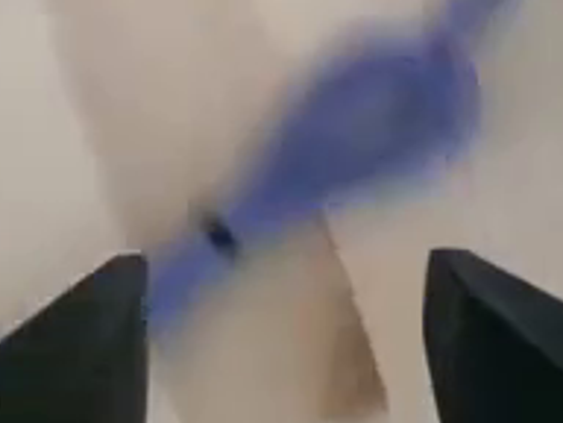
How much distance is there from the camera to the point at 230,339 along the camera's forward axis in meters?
0.23

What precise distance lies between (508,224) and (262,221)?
0.06 m

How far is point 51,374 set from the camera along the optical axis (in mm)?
72

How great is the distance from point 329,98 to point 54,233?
0.07 metres

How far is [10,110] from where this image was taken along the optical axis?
0.23 metres

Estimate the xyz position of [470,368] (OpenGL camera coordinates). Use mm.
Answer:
(18, -15, -94)

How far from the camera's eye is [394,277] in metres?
0.22

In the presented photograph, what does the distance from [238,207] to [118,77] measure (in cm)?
4.3

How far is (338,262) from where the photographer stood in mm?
224

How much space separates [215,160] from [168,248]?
0.079 feet

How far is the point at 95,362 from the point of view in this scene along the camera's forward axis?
75 millimetres

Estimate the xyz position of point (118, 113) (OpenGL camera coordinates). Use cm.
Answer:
(-4.0, 2.4, -22.8)

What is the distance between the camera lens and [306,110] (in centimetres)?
22.3

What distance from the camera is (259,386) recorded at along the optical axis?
226mm

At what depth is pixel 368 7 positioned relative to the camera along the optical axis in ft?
0.73

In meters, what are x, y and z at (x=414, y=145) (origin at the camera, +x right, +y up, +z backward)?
(0.030, 0.016, -0.221)
